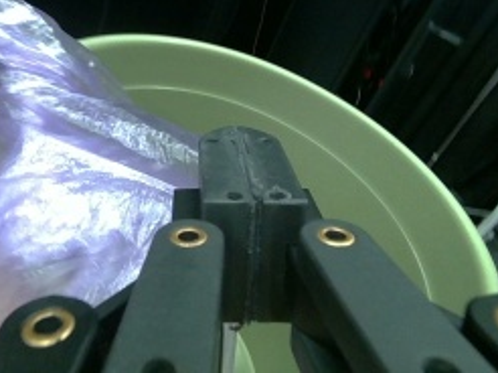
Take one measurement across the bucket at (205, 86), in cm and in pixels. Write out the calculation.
Real size ≈ 20.5 cm
Edge pixels: (140, 35), (497, 274)
Apparent size = √((497 − 140)² + (274 − 35)²) = 430 px
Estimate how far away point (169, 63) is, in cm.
26.6
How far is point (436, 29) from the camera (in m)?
1.408
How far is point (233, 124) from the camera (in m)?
0.295
